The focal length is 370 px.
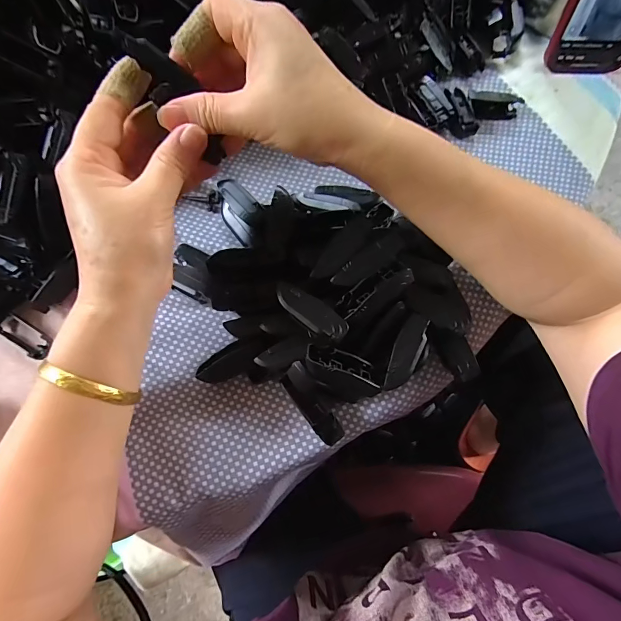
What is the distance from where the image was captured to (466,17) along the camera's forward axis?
1.108ft

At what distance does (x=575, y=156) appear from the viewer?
0.33 m

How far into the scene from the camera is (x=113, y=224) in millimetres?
186

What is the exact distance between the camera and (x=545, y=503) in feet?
1.25

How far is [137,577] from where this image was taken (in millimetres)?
410

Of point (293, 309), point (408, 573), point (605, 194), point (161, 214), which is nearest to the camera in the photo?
point (161, 214)

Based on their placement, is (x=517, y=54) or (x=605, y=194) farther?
(x=605, y=194)

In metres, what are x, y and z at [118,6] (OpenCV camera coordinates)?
(-0.137, -0.217, 0.265)

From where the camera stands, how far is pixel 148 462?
0.25m

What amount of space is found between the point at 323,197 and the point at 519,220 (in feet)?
0.46

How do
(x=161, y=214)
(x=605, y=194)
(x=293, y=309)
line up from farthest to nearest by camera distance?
(x=605, y=194) > (x=293, y=309) > (x=161, y=214)

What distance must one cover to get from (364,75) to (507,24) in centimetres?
17.9

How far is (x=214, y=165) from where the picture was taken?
0.23 meters

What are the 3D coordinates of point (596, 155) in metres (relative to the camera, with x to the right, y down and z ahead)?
(0.253, -0.137, 0.329)

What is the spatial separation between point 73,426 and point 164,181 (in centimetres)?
14.3

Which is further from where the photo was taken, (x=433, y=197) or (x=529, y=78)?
(x=529, y=78)

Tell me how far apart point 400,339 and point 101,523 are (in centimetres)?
21.2

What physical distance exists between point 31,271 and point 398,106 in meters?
0.32

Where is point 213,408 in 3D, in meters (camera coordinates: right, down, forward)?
(-0.069, 0.070, 0.265)

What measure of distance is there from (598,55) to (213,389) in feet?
1.49

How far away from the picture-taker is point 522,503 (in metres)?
0.41

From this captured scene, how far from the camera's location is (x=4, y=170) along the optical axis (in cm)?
25.4

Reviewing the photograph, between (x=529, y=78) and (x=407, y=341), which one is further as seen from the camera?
(x=529, y=78)
